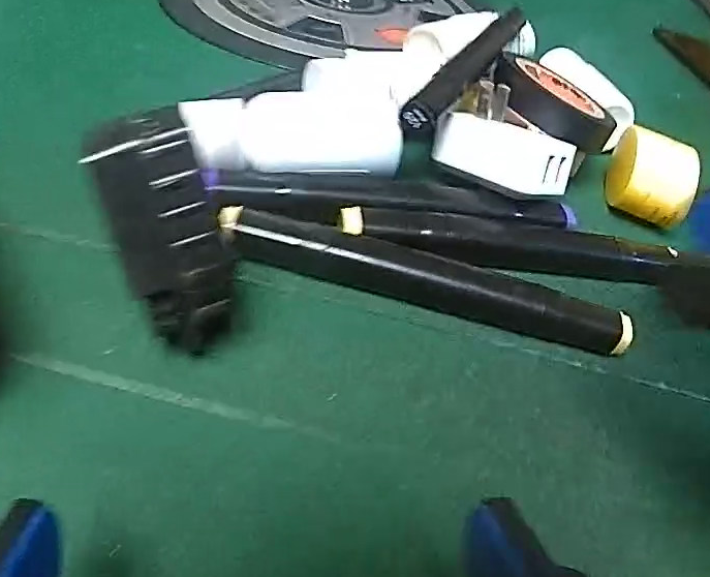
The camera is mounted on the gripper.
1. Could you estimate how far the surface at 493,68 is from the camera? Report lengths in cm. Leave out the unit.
27.8
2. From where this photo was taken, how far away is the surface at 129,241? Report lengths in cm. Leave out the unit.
15.3
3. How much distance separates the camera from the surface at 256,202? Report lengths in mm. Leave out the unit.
221
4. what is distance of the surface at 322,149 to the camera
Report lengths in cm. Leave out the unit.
23.1
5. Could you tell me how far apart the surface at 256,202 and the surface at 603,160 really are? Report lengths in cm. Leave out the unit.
18.7
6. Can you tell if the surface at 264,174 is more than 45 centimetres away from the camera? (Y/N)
N.
